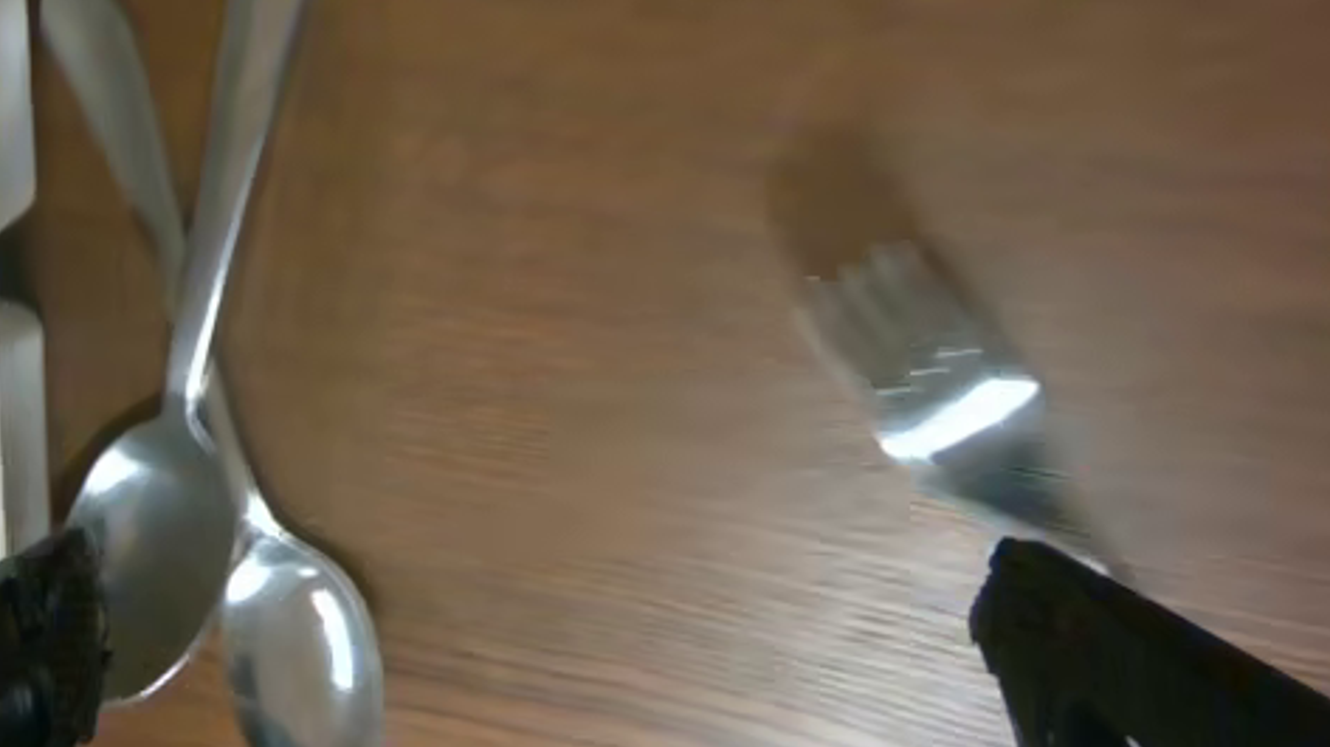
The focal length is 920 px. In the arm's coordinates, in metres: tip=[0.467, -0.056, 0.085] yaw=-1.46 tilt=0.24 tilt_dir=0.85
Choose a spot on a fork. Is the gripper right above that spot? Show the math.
Fork: pixel (931, 379)
Spot straight below the gripper: (619, 308)
Offset right in the picture ≈ 0.060 m
Offset up in the picture ≈ -0.011 m
Picture right, in the arm's axes = (cos(yaw), sin(yaw)) = (cos(-1.46), sin(-1.46)) = (0.111, -0.994)
Picture up, in the arm's axes = (-sin(yaw), cos(yaw)) = (0.994, 0.111)
Move = offset right × picture right + offset up × picture up = 0.060 × (0.111, -0.994) + (-0.011) × (0.994, 0.111) = (-0.004, -0.061) m
Goal = tip + move = (0.467, -0.056) + (-0.004, -0.061) = (0.463, -0.117) m
Length of the move = √((-0.004)² + (-0.061)²) = 0.061 m
Lined up (within 0.02 m)? 0.061 ≥ 0.02, so no
